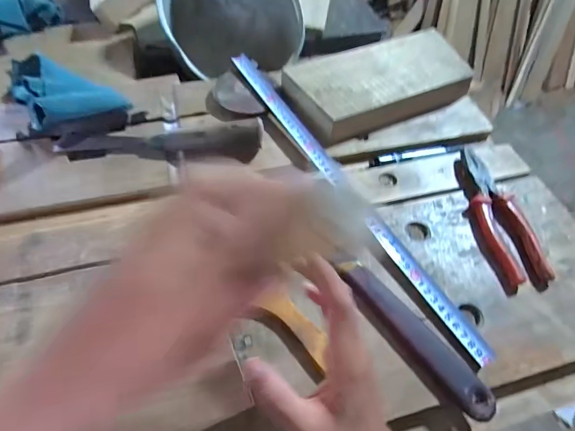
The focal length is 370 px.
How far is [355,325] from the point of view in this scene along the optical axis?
8.80 inches

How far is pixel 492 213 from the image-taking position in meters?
0.413

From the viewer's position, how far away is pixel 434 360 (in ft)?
1.057

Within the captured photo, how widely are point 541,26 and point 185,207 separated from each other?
2.136 meters

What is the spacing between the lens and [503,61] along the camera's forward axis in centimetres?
178.7

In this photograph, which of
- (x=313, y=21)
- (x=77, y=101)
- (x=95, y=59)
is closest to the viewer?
(x=77, y=101)

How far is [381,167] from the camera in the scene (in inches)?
18.36

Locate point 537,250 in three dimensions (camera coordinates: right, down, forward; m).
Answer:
(0.264, 0.037, 0.387)

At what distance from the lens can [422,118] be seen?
1.703ft

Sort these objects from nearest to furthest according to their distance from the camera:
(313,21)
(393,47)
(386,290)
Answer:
(386,290), (393,47), (313,21)

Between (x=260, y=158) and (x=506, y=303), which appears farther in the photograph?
(x=260, y=158)

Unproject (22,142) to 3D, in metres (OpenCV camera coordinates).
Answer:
(-0.334, -0.092, 0.462)

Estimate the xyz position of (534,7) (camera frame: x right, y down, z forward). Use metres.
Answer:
(1.129, -0.952, 1.674)

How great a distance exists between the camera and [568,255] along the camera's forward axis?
400mm

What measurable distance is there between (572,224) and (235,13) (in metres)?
0.641

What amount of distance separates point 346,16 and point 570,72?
67.71 inches

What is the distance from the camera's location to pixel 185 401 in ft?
0.932

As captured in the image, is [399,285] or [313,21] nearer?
[399,285]

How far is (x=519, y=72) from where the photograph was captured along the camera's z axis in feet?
5.830

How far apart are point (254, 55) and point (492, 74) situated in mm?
1591

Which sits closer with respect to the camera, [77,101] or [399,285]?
[399,285]

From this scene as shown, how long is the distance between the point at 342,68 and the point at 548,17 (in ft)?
5.723

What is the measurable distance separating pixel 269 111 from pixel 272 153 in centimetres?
6.6
